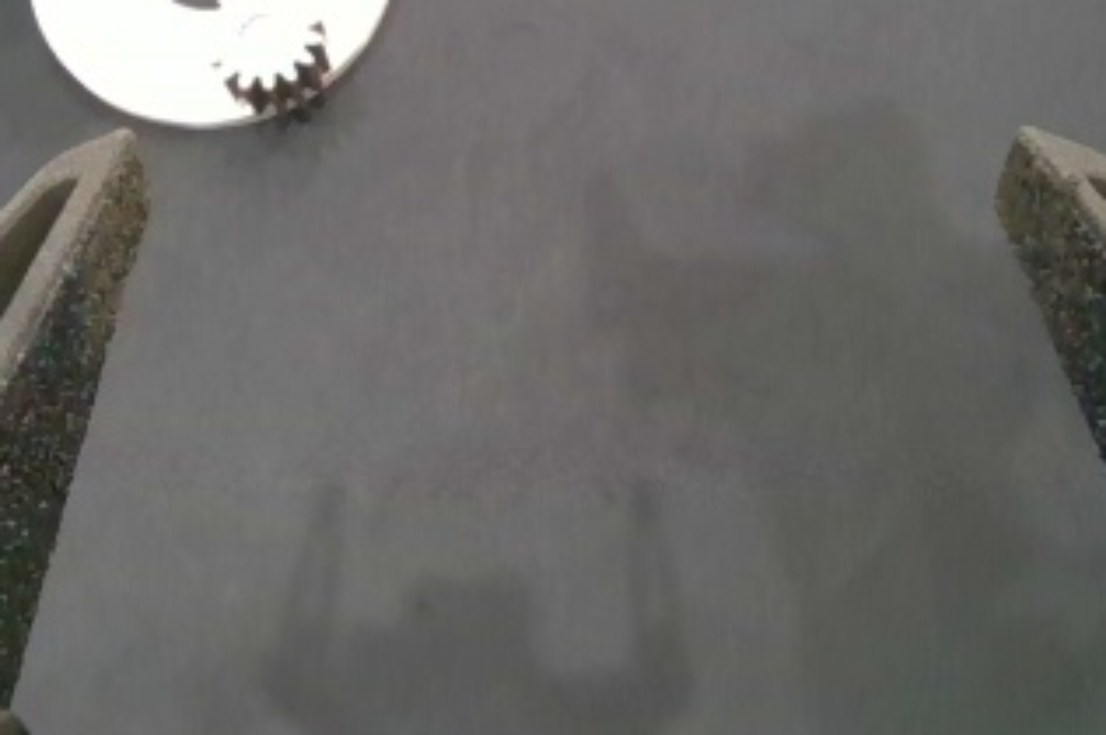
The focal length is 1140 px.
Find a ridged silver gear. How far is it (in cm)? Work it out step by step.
Location: (278, 47)
Opposite edges: (230, 32), (322, 89)
Size in the image = sqrt((322 - 230)**2 + (89 - 32)**2) = 108 px
True size ~ 3.7 cm
Distance from the camera = focal length * true size / size in the image = 1140 * 3.7 / 108 = 39.1 cm
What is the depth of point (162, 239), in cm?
40.1
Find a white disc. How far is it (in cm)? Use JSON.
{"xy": [138, 43], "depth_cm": 41.8}
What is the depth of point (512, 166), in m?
0.406
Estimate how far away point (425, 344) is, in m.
0.389
